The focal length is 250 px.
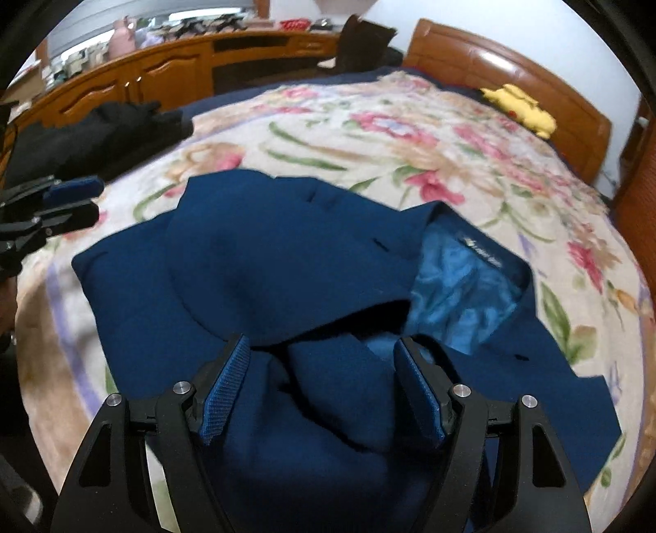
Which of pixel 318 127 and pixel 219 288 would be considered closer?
pixel 219 288

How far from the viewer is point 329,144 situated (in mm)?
379

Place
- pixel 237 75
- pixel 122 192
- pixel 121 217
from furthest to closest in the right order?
pixel 237 75 → pixel 122 192 → pixel 121 217

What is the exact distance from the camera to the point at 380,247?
0.22m

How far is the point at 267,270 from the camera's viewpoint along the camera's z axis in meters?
0.14

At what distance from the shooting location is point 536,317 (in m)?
0.18

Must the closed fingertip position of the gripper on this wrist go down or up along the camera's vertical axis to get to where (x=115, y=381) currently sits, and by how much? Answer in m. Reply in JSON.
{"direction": "down", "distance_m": 0.026}

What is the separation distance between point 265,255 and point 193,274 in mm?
48

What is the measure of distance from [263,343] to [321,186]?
0.19 m

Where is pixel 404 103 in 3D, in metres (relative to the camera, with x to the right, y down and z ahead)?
(0.281, -0.568, 0.676)

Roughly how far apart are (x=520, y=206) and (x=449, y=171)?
0.529 ft

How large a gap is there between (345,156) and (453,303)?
269 millimetres

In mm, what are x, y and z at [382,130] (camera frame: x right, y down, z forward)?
(130, -297, 457)

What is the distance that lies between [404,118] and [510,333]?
1.969ft

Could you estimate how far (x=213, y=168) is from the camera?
1.018ft

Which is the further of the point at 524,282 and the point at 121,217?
the point at 121,217

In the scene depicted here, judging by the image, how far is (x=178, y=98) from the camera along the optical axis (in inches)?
30.52

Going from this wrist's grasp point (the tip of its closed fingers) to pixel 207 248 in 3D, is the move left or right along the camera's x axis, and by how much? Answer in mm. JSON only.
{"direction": "left", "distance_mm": 72}

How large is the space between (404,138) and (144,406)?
1.798 feet

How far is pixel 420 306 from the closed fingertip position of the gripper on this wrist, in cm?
10.6

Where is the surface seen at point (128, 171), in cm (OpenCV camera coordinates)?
(-31.9, -16.8, 30.5)

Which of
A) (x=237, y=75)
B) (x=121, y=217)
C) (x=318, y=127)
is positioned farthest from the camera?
(x=237, y=75)

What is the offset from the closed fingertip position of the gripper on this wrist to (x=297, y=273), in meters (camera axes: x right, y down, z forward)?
(-0.014, -0.036, 0.007)

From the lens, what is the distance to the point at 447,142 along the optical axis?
0.49m

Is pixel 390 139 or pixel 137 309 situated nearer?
pixel 137 309

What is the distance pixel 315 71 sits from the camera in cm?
117.6

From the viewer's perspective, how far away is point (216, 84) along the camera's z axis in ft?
2.94
